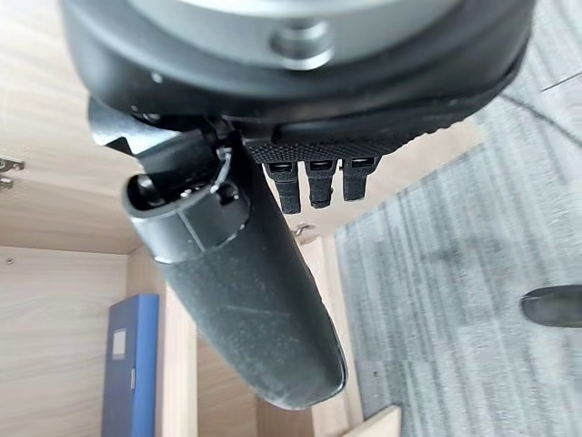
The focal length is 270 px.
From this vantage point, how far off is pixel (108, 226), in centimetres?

47 centimetres

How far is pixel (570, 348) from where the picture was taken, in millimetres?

431 millimetres

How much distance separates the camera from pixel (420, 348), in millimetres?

588 millimetres

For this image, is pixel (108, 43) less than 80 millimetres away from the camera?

yes

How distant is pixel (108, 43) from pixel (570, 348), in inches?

26 inches

